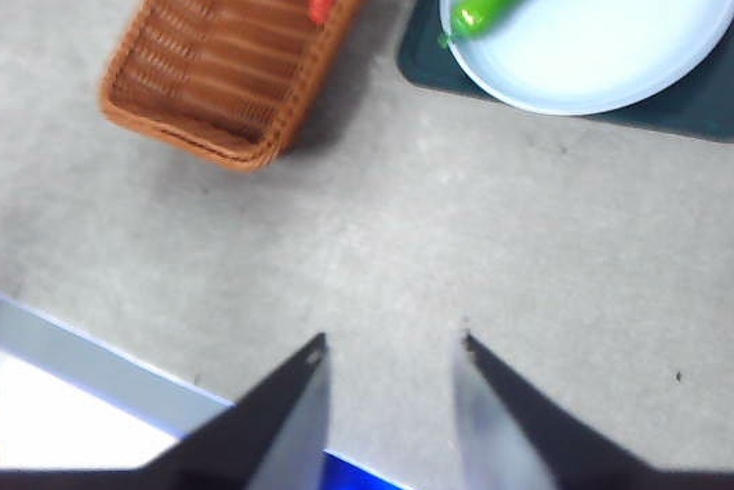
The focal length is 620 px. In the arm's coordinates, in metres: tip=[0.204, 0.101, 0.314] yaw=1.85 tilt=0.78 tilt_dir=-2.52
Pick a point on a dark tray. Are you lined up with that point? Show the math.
Dark tray: pixel (723, 100)
Going straight down, the gripper lands at: (543, 434)
Error right in the image ≈ 0.132 m
Error up in the image ≈ 0.206 m
Image right, in the arm's axes = (cos(yaw), sin(yaw)) = (cos(1.85), sin(1.85)) = (-0.276, 0.961)
Image up, in the arm's axes = (-sin(yaw), cos(yaw)) = (-0.961, -0.276)
Move = error right * image right + error up * image up = 0.132 * (-0.276, 0.961) + 0.206 * (-0.961, -0.276) = (-0.234, 0.070) m
New position = tip + move = (0.204, 0.101) + (-0.234, 0.070) = (-0.030, 0.171) m
Distance to move = sqrt((-0.234)^2 + 0.070^2) = 0.244 m
Lined up (within 0.02 m)? 0.244 >= 0.02, so no
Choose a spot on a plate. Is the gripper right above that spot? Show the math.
Plate: pixel (622, 24)
Going straight down, the gripper lands at: (543, 434)
Error right in the image ≈ 0.078 m
Error up in the image ≈ 0.273 m
Image right, in the arm's axes = (cos(yaw), sin(yaw)) = (cos(1.85), sin(1.85)) = (-0.276, 0.961)
Image up, in the arm's axes = (-sin(yaw), cos(yaw)) = (-0.961, -0.276)
Move = error right * image right + error up * image up = 0.078 * (-0.276, 0.961) + 0.273 * (-0.961, -0.276) = (-0.284, 0.000) m
New position = tip + move = (0.204, 0.101) + (-0.284, 0.000) = (-0.080, 0.101) m
Distance to move = sqrt((-0.284)^2 + 0.000^2) = 0.284 m
Lined up (within 0.02 m)? 0.284 >= 0.02, so no
